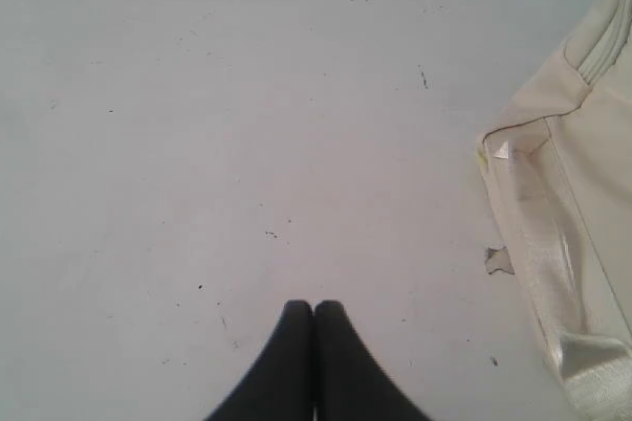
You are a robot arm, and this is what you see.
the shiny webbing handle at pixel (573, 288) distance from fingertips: 18 cm
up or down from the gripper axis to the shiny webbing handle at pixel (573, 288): down
